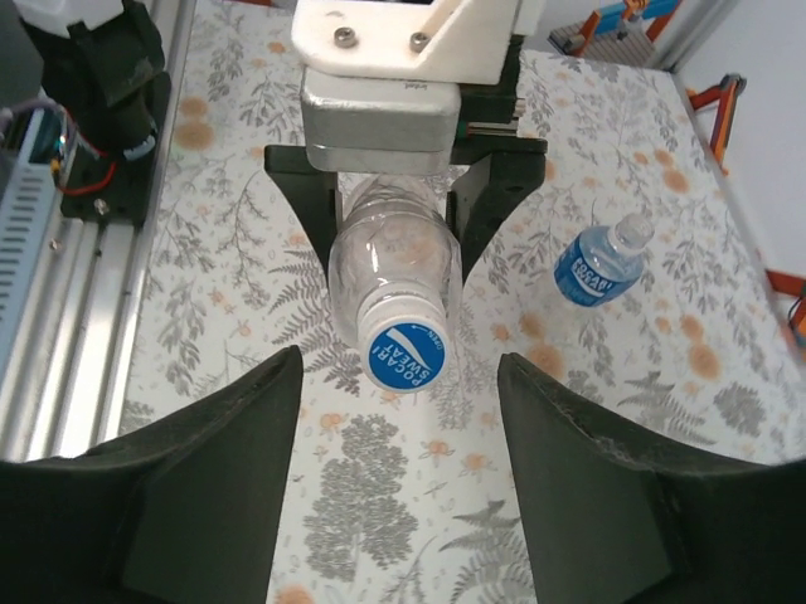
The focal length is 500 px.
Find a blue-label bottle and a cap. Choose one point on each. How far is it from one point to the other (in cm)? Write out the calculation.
Blue-label bottle: pixel (595, 264), depth ≈ 41.2 cm
Cap: pixel (407, 342), depth ≈ 15.7 cm
Offset across the image ≈ 16.3 cm
Depth offset = 41.2 - 15.7 = 25.5 cm
Distance = √(offset across the image² + depth offset²) = √(16.3² + 25.5²) = 30.3 cm
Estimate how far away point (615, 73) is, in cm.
75.1
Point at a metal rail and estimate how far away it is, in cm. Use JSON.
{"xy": [51, 315], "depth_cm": 41.2}
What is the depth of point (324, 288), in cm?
47.9
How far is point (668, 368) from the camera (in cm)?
52.9
